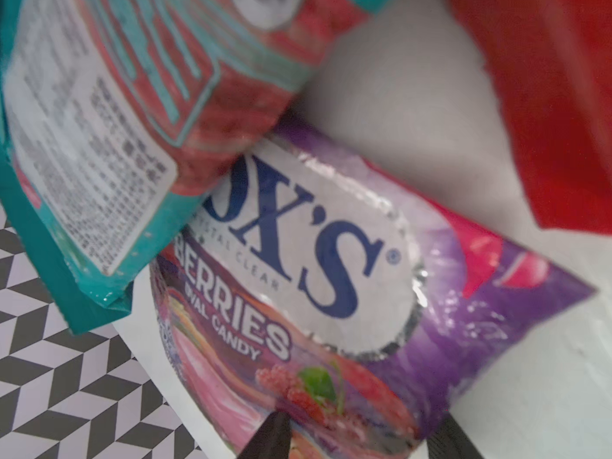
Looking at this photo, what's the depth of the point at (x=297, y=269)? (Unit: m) 0.065 metres from the camera.
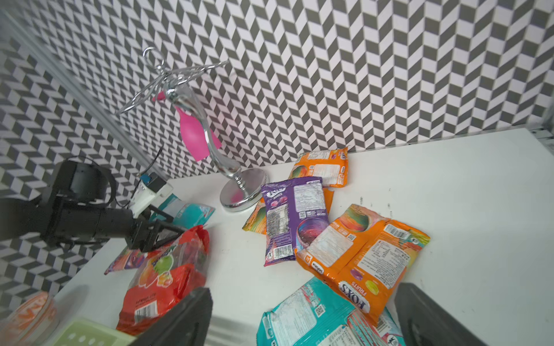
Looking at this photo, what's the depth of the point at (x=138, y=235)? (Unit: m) 0.402 metres from the camera.
